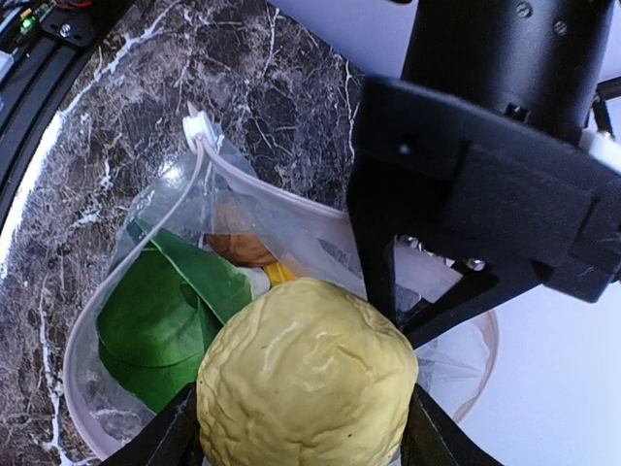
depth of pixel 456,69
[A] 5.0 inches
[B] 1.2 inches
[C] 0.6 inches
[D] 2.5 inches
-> [D] 2.5 inches
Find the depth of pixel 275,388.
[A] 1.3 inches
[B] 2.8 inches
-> [B] 2.8 inches
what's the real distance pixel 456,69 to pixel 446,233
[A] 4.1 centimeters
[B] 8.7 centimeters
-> [A] 4.1 centimeters
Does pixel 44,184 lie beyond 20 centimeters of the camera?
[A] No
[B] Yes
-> [B] Yes
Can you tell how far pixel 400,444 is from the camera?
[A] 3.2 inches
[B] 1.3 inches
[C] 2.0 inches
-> [A] 3.2 inches
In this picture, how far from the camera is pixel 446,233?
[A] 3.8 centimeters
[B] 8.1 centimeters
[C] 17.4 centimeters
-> [B] 8.1 centimeters
